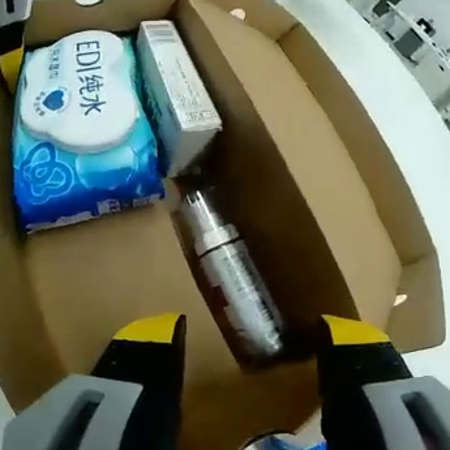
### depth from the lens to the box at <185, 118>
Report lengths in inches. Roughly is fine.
Approximately 6 in

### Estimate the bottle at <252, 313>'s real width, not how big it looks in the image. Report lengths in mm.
Approximately 30 mm

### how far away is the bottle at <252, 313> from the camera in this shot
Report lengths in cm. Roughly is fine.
Approximately 16 cm

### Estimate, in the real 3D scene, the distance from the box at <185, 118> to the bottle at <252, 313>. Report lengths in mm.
Approximately 122 mm

